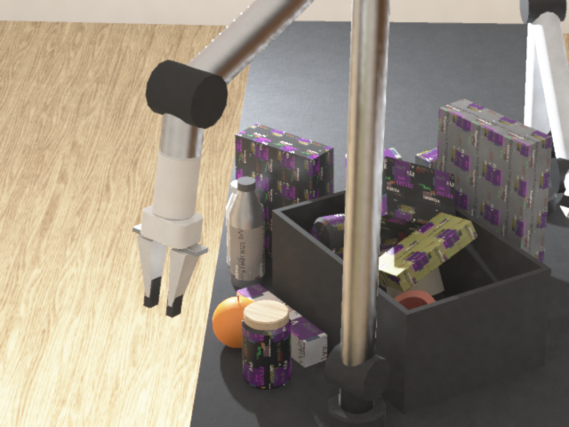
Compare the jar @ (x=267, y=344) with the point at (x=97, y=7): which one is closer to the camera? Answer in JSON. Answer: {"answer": "jar @ (x=267, y=344)"}
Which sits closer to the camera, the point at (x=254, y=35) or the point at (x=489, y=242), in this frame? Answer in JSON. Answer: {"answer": "point at (x=254, y=35)"}
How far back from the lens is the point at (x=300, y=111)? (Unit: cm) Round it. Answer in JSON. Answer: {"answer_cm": 362}
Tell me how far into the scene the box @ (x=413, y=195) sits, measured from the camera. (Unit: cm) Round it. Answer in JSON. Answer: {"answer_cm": 281}
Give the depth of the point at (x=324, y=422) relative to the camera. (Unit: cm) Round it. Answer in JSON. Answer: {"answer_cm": 264}
